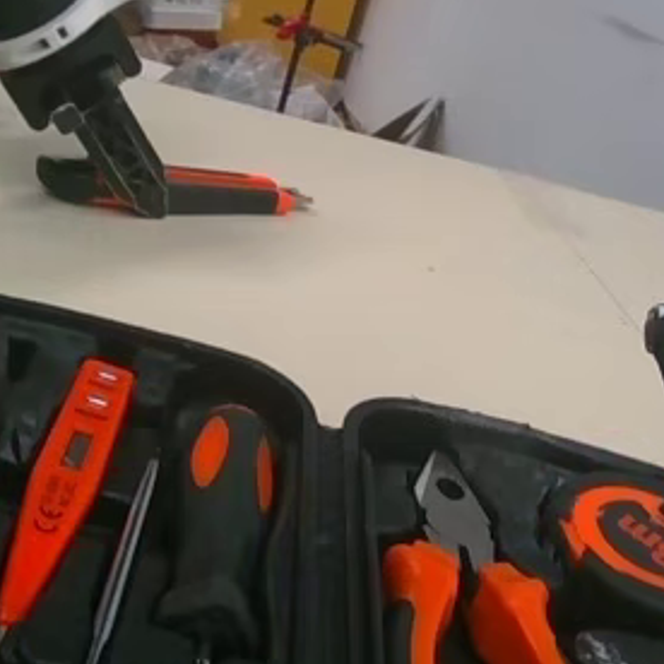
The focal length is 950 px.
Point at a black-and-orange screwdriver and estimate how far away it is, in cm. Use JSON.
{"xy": [227, 475], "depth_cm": 25.2}
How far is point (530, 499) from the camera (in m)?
0.29
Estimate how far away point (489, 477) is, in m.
0.30
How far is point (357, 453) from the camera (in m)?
0.28
